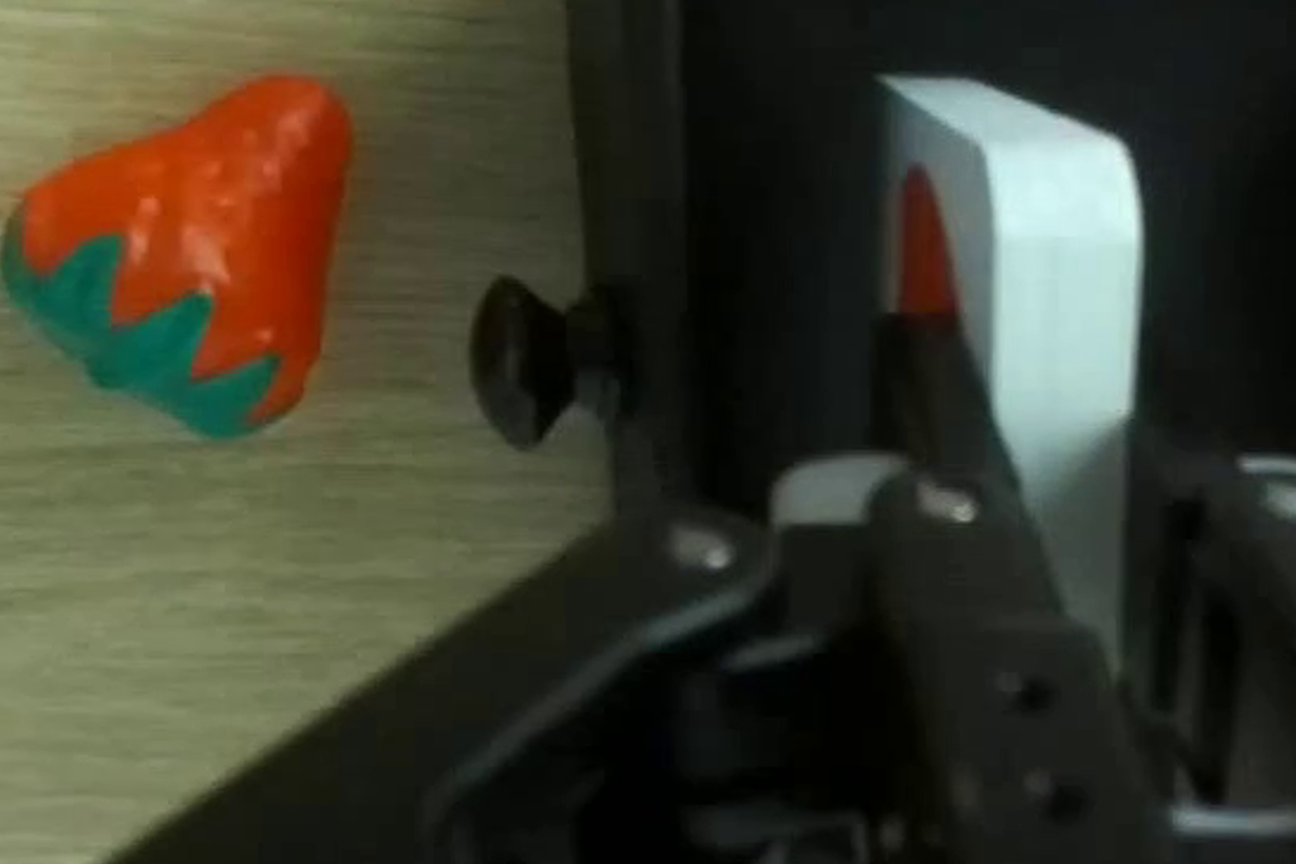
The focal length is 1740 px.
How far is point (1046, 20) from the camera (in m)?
0.27
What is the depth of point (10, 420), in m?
0.26
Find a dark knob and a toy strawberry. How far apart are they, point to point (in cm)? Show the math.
Dark knob: at (524, 360), depth ≈ 23.1 cm
Toy strawberry: at (207, 244), depth ≈ 22.2 cm
Difference across the image ≈ 4.2 cm
Depth difference = 23.1 − 22.2 = 0.9 cm
Total distance = √(difference across the image² + depth difference²) = √(4.2² + 0.9²) = 4.3 cm
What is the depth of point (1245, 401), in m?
0.29
